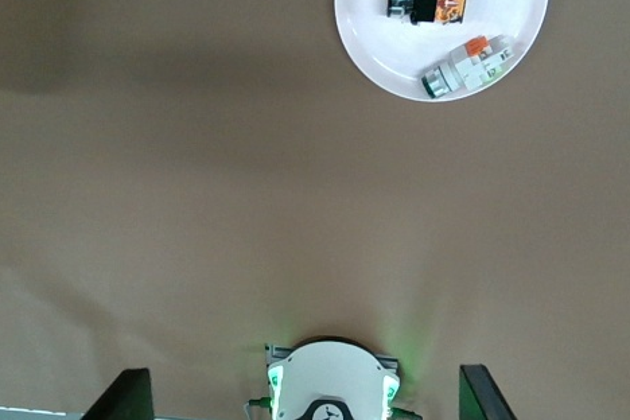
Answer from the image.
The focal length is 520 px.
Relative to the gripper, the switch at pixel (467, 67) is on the right.
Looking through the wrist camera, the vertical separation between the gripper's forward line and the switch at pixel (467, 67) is 13 centimeters up.
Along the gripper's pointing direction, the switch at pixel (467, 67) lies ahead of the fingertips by 31 centimeters.
